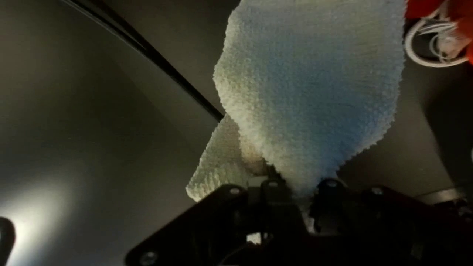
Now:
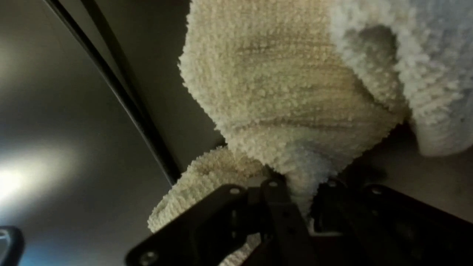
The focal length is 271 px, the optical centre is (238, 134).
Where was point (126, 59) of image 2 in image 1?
[149, 35]
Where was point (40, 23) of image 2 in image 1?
[75, 34]
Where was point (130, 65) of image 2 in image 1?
[153, 38]
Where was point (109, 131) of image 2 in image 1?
[148, 93]
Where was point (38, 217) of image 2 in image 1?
[103, 195]
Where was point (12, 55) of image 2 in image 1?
[54, 68]
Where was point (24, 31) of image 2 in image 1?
[62, 45]
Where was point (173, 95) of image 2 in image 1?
[189, 47]
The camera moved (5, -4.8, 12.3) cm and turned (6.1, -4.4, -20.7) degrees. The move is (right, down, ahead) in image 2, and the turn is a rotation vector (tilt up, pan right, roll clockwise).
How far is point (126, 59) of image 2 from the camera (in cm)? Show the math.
Match in image 1: (149, 35)
Lens distortion: small
Without the rotation = (149, 35) rotated by (-6.1, 4.4, 20.7) degrees = (207, 48)
Parallax in x = 207 − 126 = 81 px
Pixels from centre = 207 − 238 = -31 px
Depth = (focal length × move right − pixels from centre × move ahead) ÷ parallax = (271 × 5 − (-31) × 12.3) ÷ 81 = (1355 − (-381.3)) ÷ 81 = 1736.3 ÷ 81 = 21.4 cm
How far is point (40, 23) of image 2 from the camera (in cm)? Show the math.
Match in image 1: (75, 34)
Lens distortion: small
Without the rotation = (75, 34) rotated by (-6.1, 4.4, 20.7) degrees = (144, 25)
Parallax in x = 144 − 40 = 104 px
Pixels from centre = 144 − 238 = -94 px
Depth = (focal length × move right − pixels from centre × move ahead) ÷ parallax = (271 × 5 − (-94) × 12.3) ÷ 104 = (1355 − (-1156.2)) ÷ 104 = 2511.2 ÷ 104 = 24.1 cm
